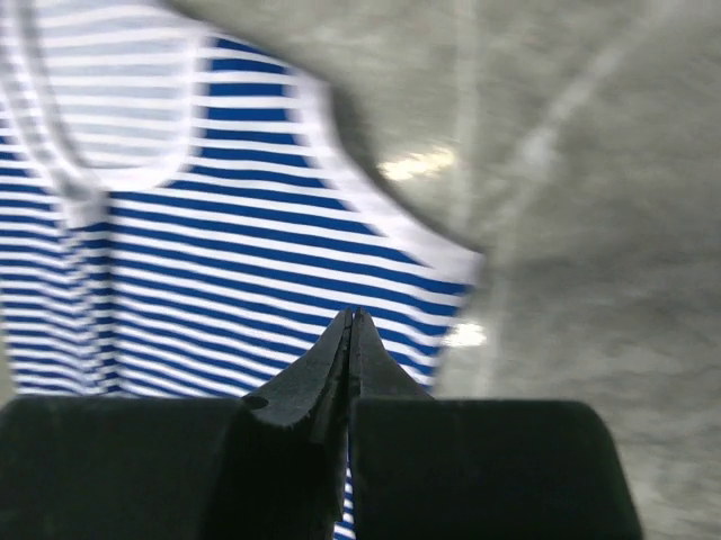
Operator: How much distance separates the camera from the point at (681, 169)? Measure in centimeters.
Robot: 14.4 cm
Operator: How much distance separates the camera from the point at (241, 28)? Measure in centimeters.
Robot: 19.2 cm
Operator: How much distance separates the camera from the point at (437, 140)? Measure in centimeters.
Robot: 17.2 cm
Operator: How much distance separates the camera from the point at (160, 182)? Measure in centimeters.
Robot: 22.7 cm
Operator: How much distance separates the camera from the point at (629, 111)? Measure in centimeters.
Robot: 14.6 cm
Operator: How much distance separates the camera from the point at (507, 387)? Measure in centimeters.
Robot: 18.5 cm
